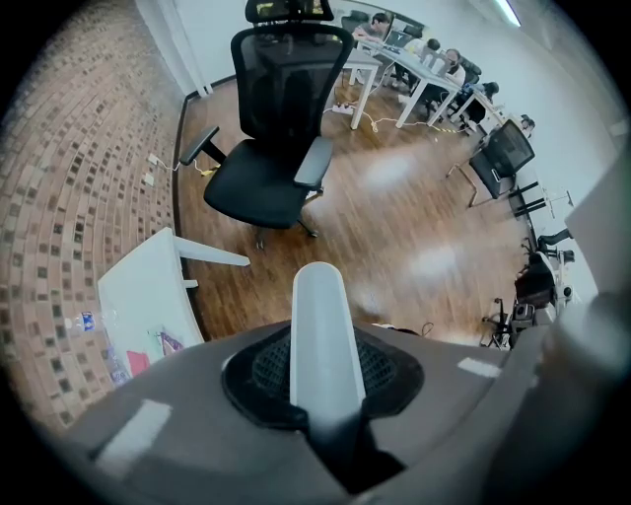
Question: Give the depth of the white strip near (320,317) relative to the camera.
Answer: around 76 millimetres

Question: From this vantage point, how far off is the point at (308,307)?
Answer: around 80 millimetres

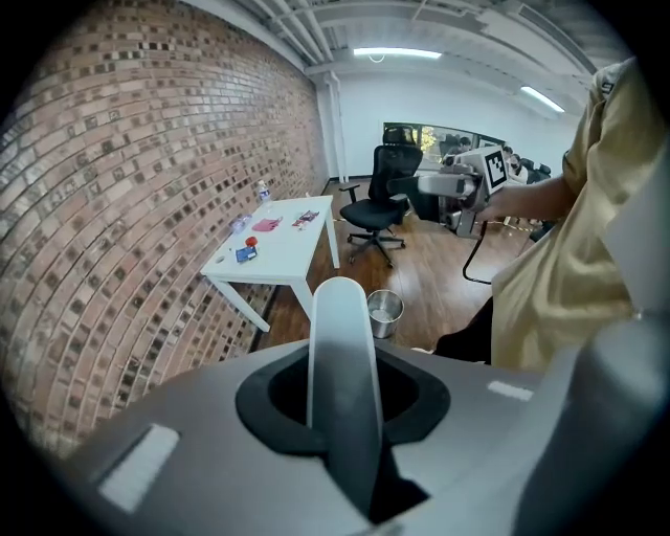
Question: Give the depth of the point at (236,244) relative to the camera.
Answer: around 806 millimetres

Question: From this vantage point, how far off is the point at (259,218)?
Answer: around 1003 millimetres

